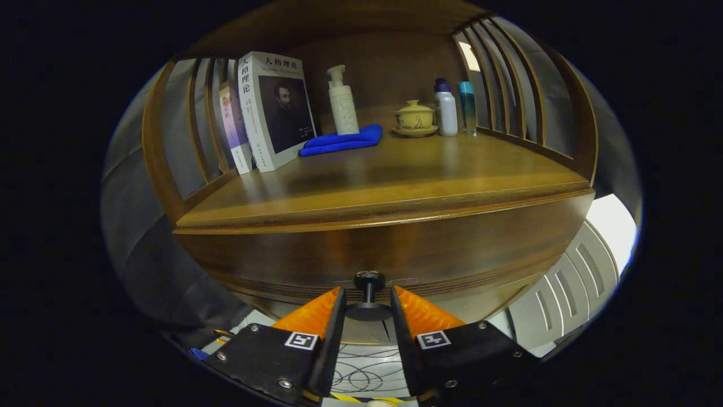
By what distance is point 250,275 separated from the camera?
0.16 meters

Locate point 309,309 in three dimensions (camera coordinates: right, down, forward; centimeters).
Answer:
(-3.6, 7.1, 9.7)

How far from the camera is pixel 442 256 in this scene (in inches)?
4.98

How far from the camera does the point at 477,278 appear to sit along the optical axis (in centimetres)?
13.9

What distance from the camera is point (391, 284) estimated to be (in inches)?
5.69

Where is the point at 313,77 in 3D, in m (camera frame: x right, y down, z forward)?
(-0.129, -0.378, 0.323)

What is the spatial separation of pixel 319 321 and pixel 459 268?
0.378ft

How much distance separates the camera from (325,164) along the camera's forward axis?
0.22m

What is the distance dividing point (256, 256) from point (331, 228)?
87 millimetres

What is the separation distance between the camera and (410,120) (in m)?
0.28

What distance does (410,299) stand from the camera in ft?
0.36

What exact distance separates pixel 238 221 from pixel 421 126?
1.024ft

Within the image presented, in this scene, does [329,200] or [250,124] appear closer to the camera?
[329,200]

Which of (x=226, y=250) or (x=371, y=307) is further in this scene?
(x=226, y=250)

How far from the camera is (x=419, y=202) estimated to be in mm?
112

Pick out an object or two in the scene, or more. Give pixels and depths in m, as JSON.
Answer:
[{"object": "desk", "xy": [395, 175], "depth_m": 0.152}]

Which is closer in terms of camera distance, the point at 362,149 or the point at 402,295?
the point at 402,295

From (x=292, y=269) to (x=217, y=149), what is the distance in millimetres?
292
